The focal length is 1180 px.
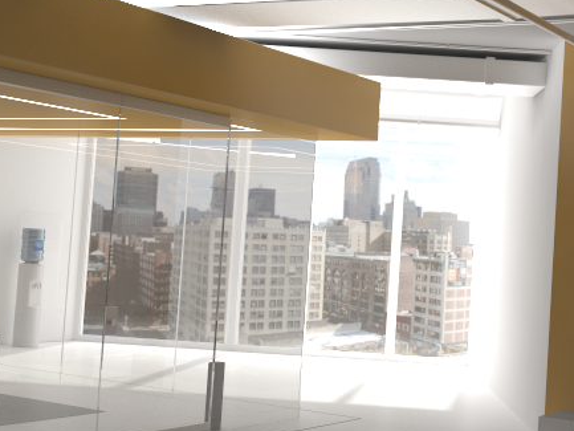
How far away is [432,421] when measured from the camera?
14.0 metres

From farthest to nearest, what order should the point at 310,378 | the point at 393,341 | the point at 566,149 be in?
the point at 393,341 → the point at 310,378 → the point at 566,149

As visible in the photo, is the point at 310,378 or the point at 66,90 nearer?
the point at 66,90

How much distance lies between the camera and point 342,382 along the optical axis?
685 inches

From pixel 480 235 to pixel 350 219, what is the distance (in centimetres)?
240

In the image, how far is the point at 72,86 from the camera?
33.9ft

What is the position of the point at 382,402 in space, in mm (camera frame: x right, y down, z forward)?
(1255, 2449, 15452)

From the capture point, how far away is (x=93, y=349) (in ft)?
35.2

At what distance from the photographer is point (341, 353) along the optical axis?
21084mm

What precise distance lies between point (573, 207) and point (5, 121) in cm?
636

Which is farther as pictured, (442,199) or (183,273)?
(442,199)

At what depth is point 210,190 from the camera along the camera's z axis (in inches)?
475

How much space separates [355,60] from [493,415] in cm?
479

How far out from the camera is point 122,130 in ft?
35.8

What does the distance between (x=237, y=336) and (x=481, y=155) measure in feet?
30.9

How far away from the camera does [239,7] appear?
10.3 m

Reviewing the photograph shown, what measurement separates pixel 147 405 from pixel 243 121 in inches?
124

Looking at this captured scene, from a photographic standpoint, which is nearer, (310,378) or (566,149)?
(566,149)

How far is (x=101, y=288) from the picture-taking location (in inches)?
424

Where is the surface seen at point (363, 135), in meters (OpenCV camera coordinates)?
(0.90, -0.93, 13.68)

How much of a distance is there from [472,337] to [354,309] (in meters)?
2.17

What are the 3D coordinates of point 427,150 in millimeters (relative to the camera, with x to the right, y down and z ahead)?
(2540, -1174, 21127)

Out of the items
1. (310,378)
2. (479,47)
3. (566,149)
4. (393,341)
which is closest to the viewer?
(566,149)
